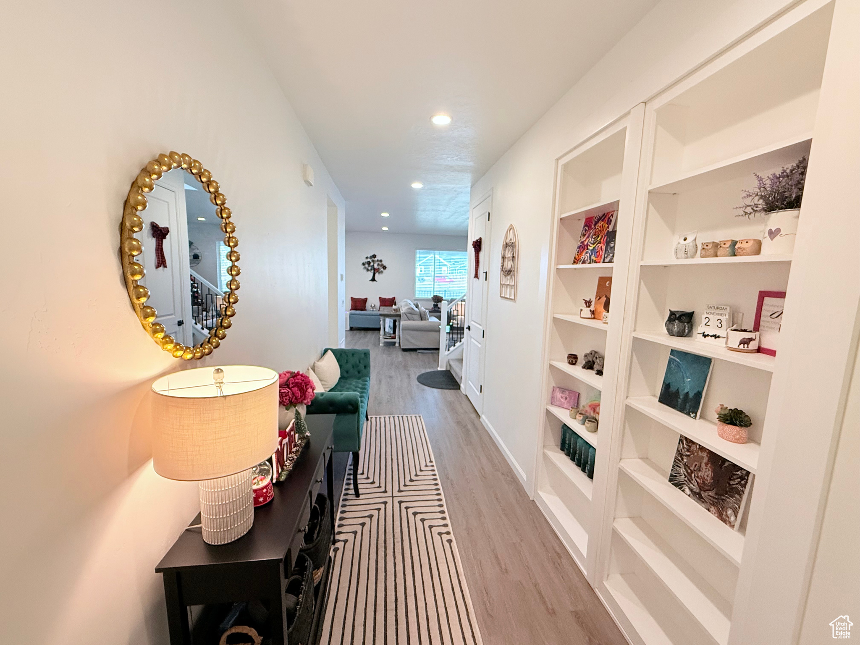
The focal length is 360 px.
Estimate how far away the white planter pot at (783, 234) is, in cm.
107.5
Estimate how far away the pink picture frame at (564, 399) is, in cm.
224.2
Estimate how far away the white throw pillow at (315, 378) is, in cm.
292.6
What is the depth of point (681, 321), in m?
1.426
